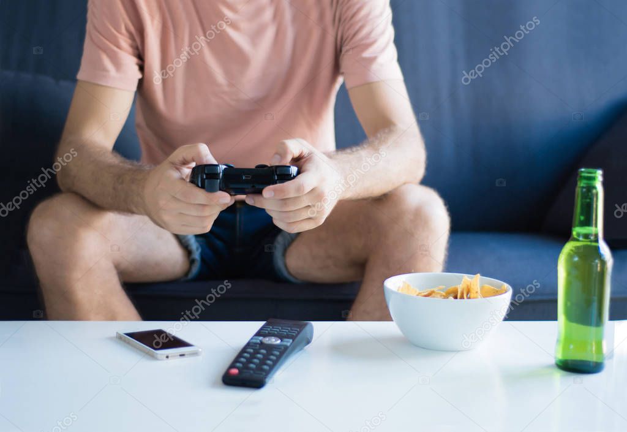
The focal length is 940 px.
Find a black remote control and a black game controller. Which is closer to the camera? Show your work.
Black remote control: pixel (267, 352), depth: about 110.5 cm
Black game controller: pixel (239, 177), depth: about 125.6 cm
Compare the depths: 110.5 < 125.6
Closer: black remote control
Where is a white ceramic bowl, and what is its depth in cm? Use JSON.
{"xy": [444, 312], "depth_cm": 114.4}
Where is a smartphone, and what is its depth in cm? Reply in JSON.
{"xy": [158, 344], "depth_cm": 116.2}
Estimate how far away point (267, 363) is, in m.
1.08
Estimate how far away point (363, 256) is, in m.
1.74
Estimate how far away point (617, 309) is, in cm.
182.6
